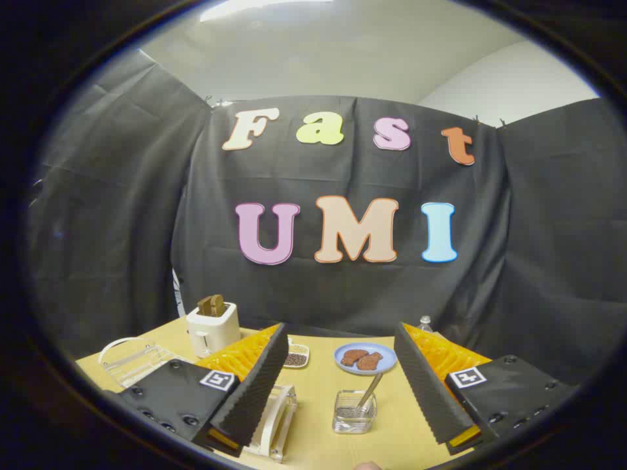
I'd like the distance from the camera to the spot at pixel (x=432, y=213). About 85.7 centimeters.
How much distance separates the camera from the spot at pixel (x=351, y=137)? About 95.2 centimeters.
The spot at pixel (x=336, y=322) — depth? About 84.8 centimeters.
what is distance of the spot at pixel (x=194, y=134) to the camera About 105.0 centimeters.
